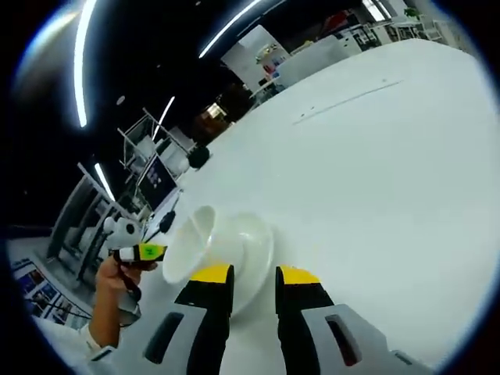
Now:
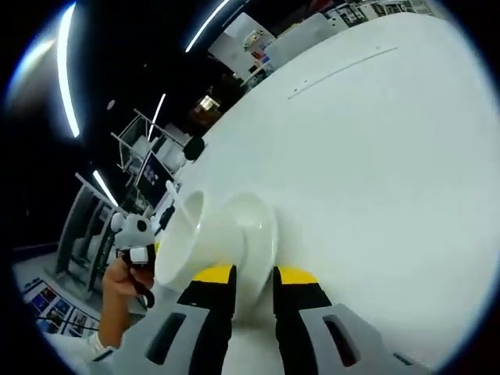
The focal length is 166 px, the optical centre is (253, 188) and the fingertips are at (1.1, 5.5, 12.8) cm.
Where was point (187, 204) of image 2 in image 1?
[198, 214]
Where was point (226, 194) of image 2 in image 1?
[228, 207]
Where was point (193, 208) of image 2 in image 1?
[202, 221]
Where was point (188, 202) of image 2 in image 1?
[199, 213]
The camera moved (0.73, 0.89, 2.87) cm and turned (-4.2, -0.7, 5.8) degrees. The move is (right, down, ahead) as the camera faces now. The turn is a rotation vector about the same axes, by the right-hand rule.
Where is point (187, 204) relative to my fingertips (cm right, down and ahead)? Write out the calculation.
In image 1: (198, 214)
Lens distortion: too large to triangulate
Estimated depth ≈ 16.4 cm
Right of the camera ≈ -7.0 cm
Down from the camera ≈ 1.7 cm
Offset = (right, down, depth) - fingertips = (-7.0, 1.7, 16.4) - (1.1, 5.5, 12.8) = (-8.1, -3.8, 3.6) cm
Would closing now pinch that exact spot? no
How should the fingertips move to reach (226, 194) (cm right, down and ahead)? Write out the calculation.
In image 1: (228, 207)
Lens distortion: small
Corrected for the turn = (228, 207) rotated by (4.2, 0.7, -5.8) degrees = (232, 197)
Parallax in x = 232 - 226 = 6 px, too small to triangulate
Estimated depth ≈ 28.7 cm
Right of the camera = (x - centre x) × depth / focal length = (226 - 253) × 28.7 / 166 = -4.7 cm
Down from the camera = (y - centre y) × depth / focal length = (194 - 188) × 28.7 / 166 = 1.0 cm
Offset = (right, down, depth) - fingertips = (-4.7, 1.0, 28.7) - (1.1, 5.5, 12.8) = (-5.8, -4.5, 15.9) cm
Would closing now pinch that exact spot? no
